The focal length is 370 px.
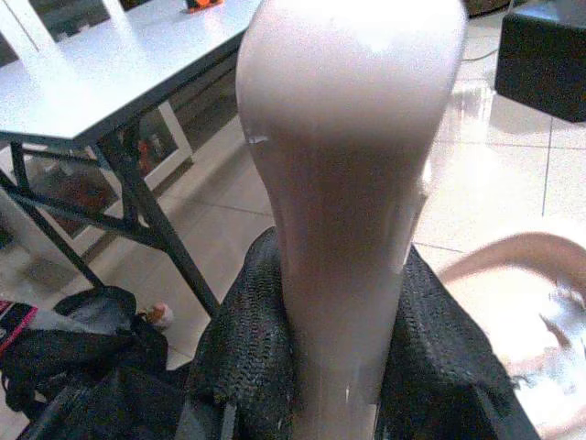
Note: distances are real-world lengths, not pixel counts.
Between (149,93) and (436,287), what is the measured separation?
1.522 ft

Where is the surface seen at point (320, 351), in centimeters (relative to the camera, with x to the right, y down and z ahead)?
(0.4, 2.3, 6.4)

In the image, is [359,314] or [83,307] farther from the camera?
[83,307]

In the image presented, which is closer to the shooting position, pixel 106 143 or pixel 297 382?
pixel 297 382

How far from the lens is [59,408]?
0.687m

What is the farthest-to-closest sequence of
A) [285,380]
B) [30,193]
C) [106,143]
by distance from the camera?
[30,193] → [106,143] → [285,380]

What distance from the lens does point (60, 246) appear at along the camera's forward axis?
37.78 inches

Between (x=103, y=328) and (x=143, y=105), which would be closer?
(x=143, y=105)

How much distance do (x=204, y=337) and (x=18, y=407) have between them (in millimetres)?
960

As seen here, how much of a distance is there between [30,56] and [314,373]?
42.96 inches

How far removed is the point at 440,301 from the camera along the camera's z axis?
0.066 meters

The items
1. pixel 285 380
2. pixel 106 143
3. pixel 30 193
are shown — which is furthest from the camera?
pixel 30 193

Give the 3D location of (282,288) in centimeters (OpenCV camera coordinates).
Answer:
(-0.2, 1.2, 6.7)

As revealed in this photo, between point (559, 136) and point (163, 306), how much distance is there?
1.275 meters

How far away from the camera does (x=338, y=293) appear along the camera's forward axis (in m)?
0.058

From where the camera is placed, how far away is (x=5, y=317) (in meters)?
0.735

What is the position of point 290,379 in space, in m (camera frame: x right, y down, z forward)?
(-0.001, 0.026, 0.062)

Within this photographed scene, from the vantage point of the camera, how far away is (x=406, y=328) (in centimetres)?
6.2

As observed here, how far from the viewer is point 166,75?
471 mm

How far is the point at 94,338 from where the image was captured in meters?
0.774

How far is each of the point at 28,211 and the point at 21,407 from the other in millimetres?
430

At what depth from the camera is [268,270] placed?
0.229 feet
